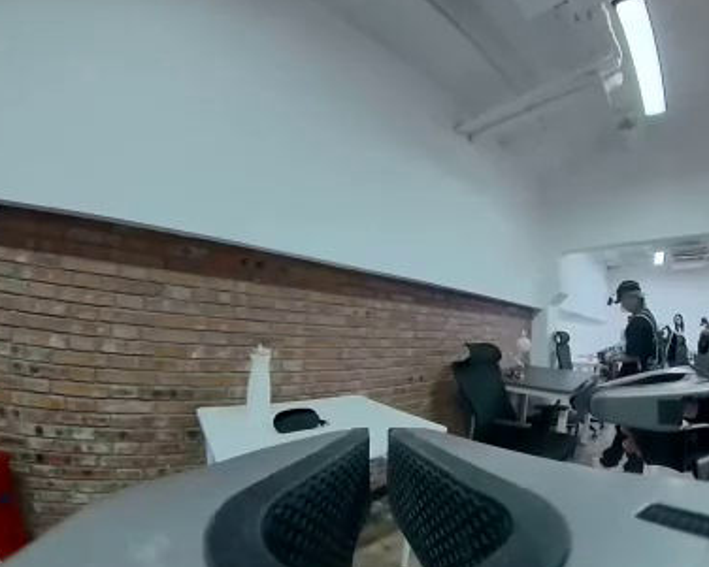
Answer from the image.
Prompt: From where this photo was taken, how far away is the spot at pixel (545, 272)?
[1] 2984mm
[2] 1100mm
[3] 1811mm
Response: [1]

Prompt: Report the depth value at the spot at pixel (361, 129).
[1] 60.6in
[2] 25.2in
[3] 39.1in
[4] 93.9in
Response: [1]

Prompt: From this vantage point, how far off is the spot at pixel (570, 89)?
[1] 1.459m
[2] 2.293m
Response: [1]

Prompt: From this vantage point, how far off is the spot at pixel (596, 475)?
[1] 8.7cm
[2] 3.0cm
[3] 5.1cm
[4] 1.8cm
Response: [3]

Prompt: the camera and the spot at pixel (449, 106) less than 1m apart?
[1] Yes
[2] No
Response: [2]

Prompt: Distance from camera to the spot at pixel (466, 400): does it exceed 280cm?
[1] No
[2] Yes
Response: [1]

